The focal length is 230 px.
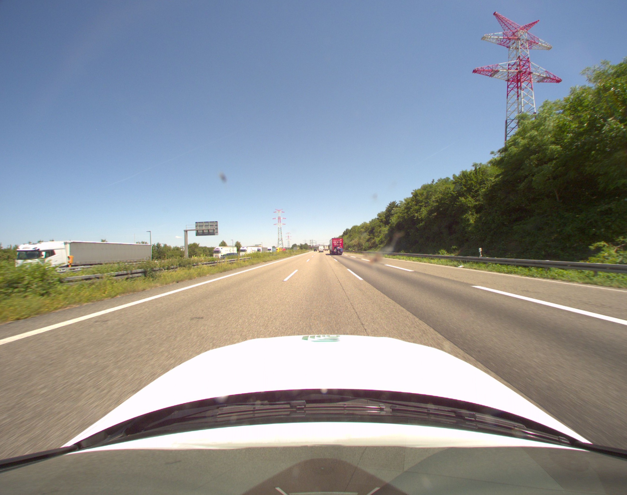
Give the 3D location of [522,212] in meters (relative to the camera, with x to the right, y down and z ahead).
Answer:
(20.22, -3.34, 23.22)

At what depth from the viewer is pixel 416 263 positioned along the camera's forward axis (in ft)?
67.5

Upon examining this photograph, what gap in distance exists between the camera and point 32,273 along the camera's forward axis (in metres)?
6.75

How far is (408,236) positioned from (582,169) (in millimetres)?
25315

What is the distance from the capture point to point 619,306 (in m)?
5.49

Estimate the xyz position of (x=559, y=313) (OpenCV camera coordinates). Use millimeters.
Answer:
(5159, 1430, 5008)

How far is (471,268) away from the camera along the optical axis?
15.0 m

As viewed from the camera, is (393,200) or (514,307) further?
(393,200)

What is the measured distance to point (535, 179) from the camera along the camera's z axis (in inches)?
603

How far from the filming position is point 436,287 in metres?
8.71

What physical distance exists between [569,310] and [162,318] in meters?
9.16

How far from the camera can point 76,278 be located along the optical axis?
7.96 m

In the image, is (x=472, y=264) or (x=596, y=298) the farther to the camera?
(x=472, y=264)

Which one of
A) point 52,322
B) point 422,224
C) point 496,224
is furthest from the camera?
point 422,224

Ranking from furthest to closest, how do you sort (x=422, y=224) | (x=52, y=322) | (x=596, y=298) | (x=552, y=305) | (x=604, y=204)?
(x=422, y=224)
(x=604, y=204)
(x=596, y=298)
(x=552, y=305)
(x=52, y=322)

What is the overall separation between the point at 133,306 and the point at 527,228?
75.5ft

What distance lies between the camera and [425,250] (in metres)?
31.2

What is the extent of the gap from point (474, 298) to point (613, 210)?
40.6 feet

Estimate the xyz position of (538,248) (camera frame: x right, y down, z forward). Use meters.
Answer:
(14.85, 0.15, 15.76)

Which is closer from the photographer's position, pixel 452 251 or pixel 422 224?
pixel 452 251

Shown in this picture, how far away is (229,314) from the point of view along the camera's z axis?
5.51 m

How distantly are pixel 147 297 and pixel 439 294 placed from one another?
944 cm

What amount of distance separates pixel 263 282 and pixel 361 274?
18.5ft
